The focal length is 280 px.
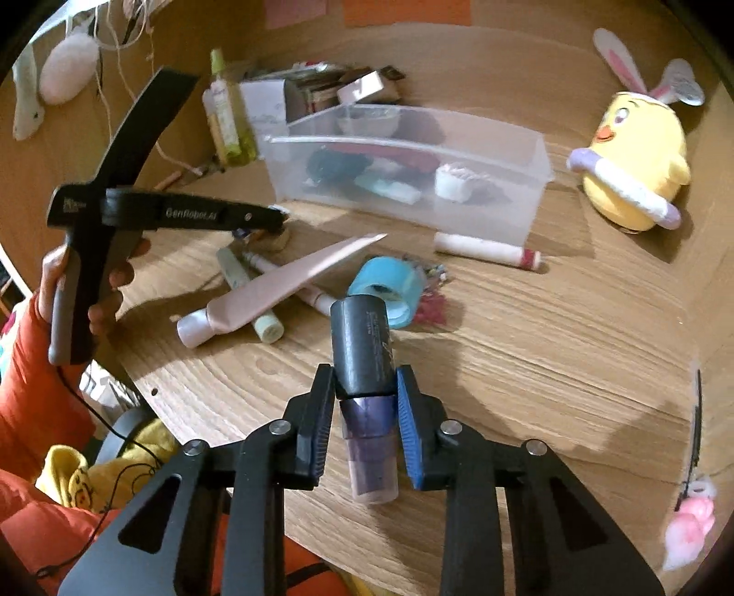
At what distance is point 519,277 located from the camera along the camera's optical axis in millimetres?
186

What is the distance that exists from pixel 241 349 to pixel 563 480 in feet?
0.57

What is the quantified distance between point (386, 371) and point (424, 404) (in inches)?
0.95

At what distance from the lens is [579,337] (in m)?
0.15

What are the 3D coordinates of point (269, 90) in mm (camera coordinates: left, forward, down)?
(130, 300, -303)

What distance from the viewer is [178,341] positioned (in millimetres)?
172

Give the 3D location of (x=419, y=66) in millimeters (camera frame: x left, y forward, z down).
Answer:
(-88, 314, -365)

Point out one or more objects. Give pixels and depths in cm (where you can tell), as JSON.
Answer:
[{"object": "pink tube", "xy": [275, 289], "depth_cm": 16.1}, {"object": "blue tape roll", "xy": [388, 287], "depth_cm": 14.1}, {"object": "yellow chick plush", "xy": [636, 174]}]

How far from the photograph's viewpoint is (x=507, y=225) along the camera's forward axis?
18.9 centimetres

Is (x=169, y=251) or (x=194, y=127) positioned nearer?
(x=169, y=251)

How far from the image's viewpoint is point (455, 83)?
1.022 ft

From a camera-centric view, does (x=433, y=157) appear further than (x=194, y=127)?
No

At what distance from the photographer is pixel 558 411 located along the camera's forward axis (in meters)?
0.12

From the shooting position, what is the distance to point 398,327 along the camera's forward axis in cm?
15.7

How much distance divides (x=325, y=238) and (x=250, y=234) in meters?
0.06

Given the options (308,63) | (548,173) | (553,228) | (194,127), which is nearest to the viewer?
(548,173)

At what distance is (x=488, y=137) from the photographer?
0.26 metres

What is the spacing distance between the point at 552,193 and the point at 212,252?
0.39 meters
